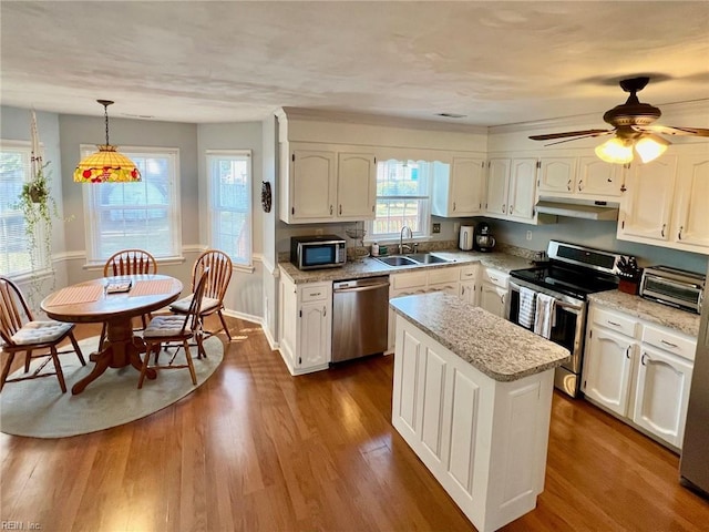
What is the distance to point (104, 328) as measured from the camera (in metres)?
4.07

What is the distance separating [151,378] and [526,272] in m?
3.58

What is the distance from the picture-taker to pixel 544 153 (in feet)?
13.5

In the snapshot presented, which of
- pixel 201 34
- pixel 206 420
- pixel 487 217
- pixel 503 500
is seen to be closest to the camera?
pixel 201 34

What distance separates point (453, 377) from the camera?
2340mm

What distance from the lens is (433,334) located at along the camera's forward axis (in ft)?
7.90

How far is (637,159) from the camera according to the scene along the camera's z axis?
3328mm

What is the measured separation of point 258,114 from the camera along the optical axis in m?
4.19

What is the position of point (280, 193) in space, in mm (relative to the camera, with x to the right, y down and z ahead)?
(-707, -696, 4070)

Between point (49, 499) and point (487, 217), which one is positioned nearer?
point (49, 499)

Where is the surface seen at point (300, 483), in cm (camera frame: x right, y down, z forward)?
(-33, 132, 257)

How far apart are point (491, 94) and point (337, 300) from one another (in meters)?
2.10

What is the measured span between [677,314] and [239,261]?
4304 mm

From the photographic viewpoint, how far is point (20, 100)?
3666 millimetres

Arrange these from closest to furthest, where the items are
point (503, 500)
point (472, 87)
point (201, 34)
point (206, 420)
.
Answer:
point (201, 34)
point (503, 500)
point (472, 87)
point (206, 420)

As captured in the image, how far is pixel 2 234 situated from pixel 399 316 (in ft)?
13.3

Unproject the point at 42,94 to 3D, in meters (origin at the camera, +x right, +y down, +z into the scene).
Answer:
(-2.44, -1.34, 3.32)

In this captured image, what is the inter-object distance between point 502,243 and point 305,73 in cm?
356

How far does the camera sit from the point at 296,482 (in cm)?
257

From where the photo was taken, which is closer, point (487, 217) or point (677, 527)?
point (677, 527)

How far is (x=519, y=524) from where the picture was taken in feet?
7.51

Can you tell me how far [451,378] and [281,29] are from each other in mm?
1887
